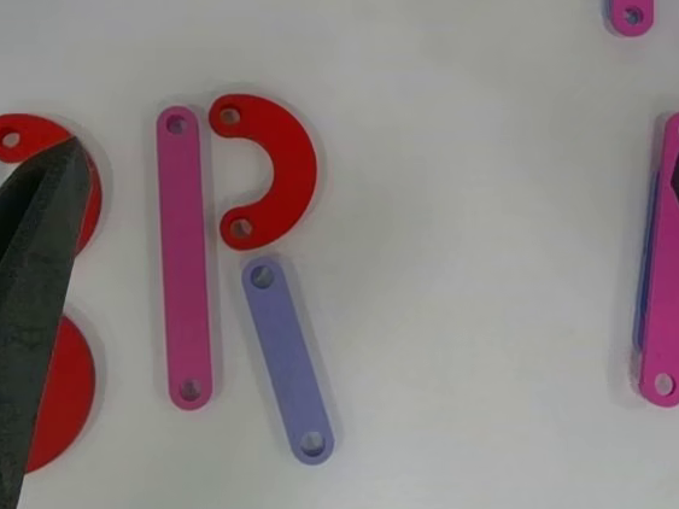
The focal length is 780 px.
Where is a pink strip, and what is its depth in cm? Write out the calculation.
Position in the image: (177, 141)
Opposite edges: (177, 106), (191, 409)
Apparent size = √((191 - 177)² + (409 - 106)²) = 303 px
Actual size ≈ 13.0 cm
Depth = focal length · actual size / apparent size = 780 · 13.0 / 303 = 33.5 cm
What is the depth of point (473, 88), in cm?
35.9
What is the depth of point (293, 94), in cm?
35.4
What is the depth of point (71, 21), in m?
0.36
